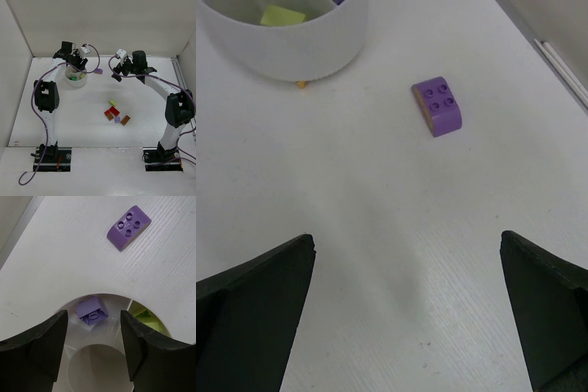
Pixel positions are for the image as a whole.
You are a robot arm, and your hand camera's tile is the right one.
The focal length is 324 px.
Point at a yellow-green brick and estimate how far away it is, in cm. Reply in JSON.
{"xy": [282, 15], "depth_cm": 26.0}
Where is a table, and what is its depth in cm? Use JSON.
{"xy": [407, 245], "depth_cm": 31.2}
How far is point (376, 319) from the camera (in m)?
0.293
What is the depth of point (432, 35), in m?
0.370
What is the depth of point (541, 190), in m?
0.341
